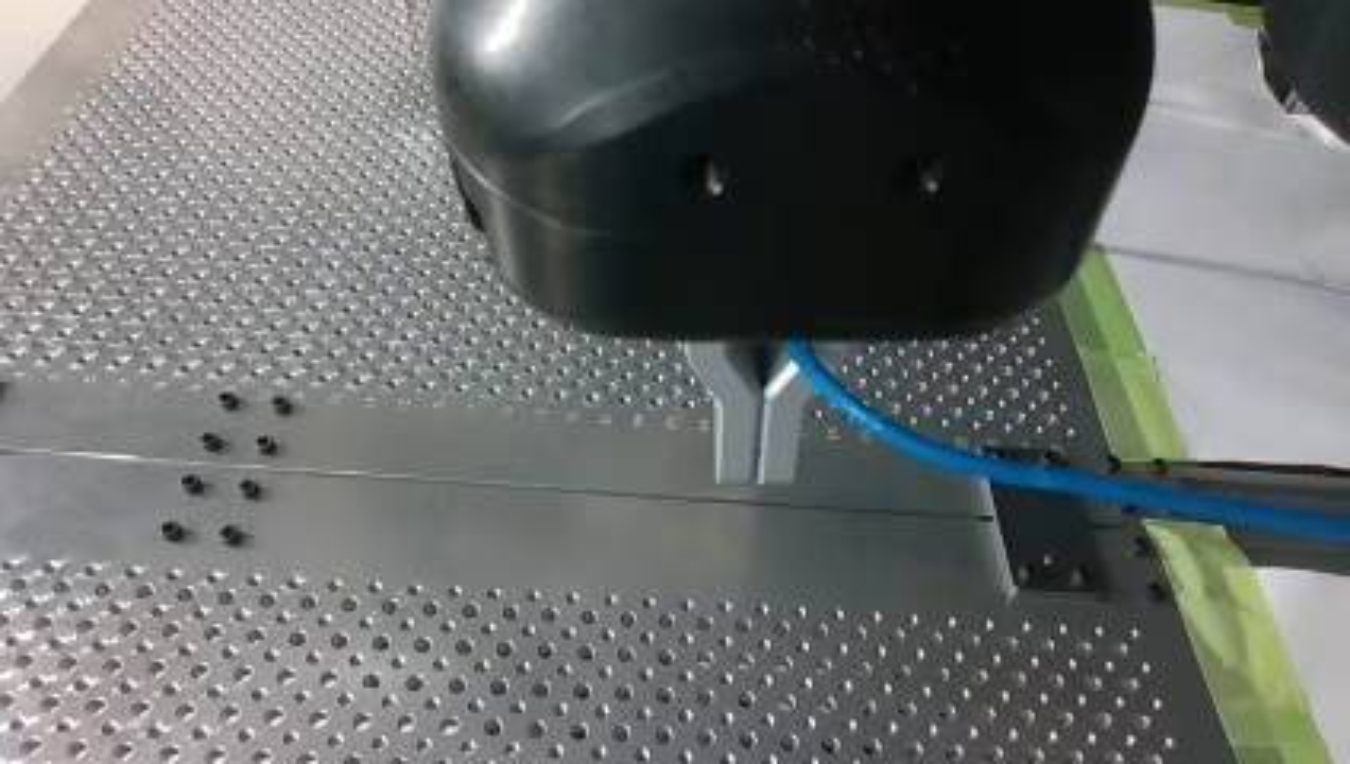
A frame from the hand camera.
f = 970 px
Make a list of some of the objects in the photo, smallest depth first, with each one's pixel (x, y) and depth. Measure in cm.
- green tape: [1224, 609]; 53.0 cm
- black metal bracket: [1045, 539]; 55.0 cm

